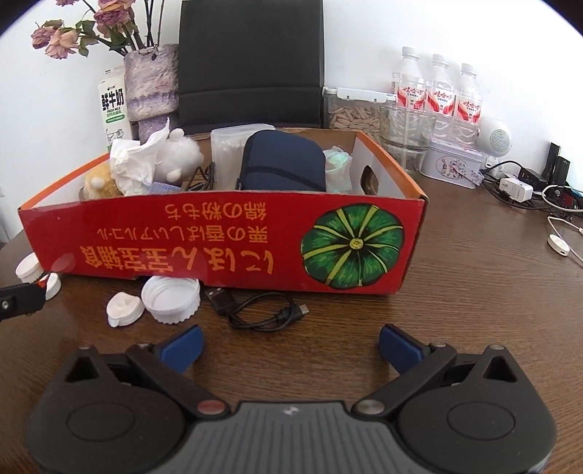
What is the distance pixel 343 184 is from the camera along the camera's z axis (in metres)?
0.259

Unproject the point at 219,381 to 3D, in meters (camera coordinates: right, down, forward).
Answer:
(-0.039, 0.064, 0.134)

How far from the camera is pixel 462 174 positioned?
0.364 m

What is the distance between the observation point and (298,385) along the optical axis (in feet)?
0.440

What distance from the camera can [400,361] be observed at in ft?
0.347

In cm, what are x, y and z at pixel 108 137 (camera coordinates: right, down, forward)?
(-41.3, -28.3, 45.5)

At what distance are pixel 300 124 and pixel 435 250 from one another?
0.296 m

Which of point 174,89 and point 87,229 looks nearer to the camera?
point 87,229

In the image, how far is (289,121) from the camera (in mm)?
396

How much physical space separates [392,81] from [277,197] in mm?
433

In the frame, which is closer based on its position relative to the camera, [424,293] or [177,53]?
[424,293]

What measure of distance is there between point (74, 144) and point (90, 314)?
0.782 metres

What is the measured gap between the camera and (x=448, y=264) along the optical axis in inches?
8.41

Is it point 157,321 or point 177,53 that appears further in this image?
point 177,53

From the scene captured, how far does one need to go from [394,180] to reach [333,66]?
0.397 metres

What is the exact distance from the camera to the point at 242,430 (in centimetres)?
4.7

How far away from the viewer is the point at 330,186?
9.79 inches

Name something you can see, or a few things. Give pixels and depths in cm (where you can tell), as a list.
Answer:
- white plush toy [182,154]: 23.9 cm
- coiled black USB cable [258,309]
- dark blue zipped pouch [281,166]: 19.8 cm
- small white stopper [123,310]: 15.8 cm
- red cardboard box [225,236]: 15.0 cm
